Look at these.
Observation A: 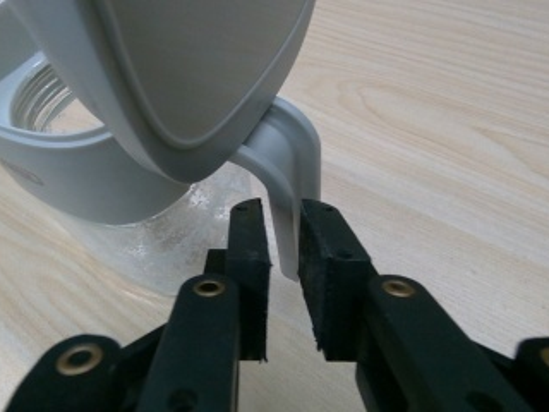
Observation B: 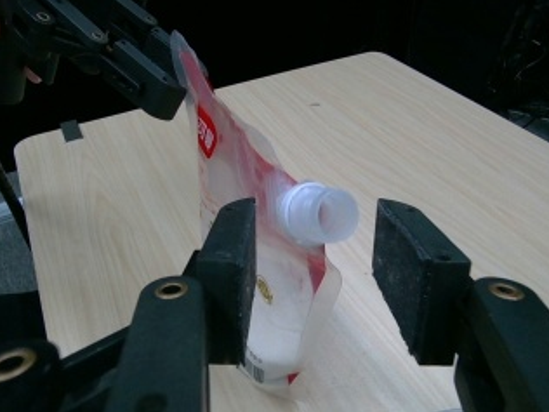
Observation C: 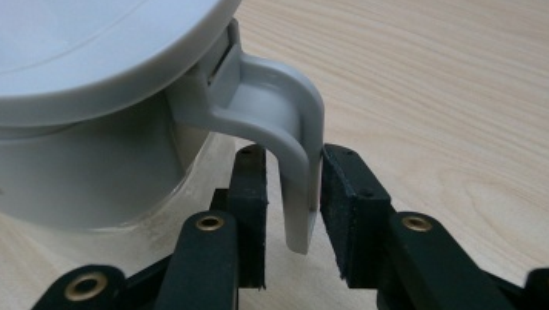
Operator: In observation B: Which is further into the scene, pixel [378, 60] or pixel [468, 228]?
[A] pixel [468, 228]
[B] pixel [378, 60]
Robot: B
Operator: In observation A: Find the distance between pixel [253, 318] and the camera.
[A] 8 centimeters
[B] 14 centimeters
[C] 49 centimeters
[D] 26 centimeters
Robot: A
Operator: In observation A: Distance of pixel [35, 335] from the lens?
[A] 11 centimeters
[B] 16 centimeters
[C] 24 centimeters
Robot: B
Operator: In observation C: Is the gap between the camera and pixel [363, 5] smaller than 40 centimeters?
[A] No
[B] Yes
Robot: B
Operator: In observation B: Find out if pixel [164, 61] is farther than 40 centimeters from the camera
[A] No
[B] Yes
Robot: A
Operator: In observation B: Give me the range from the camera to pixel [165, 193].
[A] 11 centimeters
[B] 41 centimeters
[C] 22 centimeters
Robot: B
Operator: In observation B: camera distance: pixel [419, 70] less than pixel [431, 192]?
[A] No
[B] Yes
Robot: A
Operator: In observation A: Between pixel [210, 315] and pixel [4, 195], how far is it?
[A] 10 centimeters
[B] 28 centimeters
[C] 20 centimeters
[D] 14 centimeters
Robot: C
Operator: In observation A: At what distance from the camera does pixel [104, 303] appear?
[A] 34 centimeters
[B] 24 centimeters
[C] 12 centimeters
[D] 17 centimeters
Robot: D
